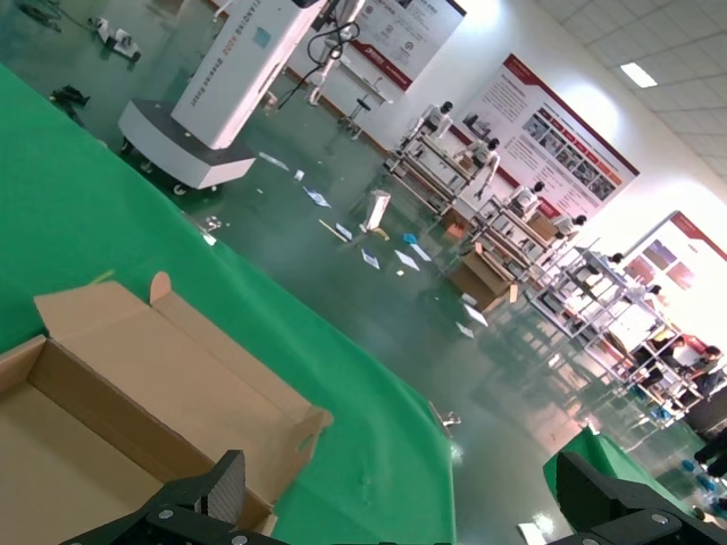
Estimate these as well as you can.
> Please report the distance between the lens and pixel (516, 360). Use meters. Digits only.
4.14
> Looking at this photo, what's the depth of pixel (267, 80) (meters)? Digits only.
2.28
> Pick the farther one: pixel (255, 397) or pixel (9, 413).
pixel (255, 397)
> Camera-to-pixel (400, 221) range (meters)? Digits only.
5.21
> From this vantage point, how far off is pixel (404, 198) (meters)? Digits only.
6.45
